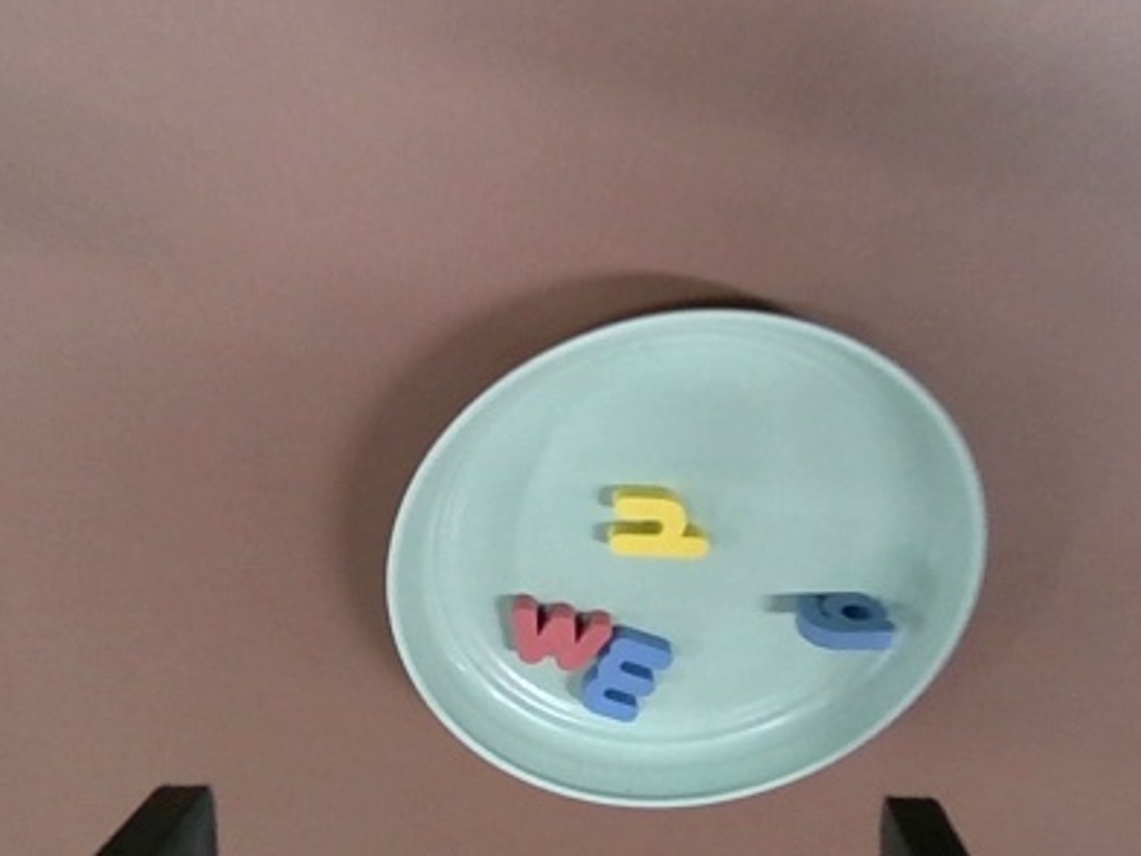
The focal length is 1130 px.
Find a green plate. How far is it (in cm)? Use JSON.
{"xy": [823, 471], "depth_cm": 38.7}
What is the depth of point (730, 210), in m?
0.34
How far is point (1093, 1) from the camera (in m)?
0.33
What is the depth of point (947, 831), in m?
0.14
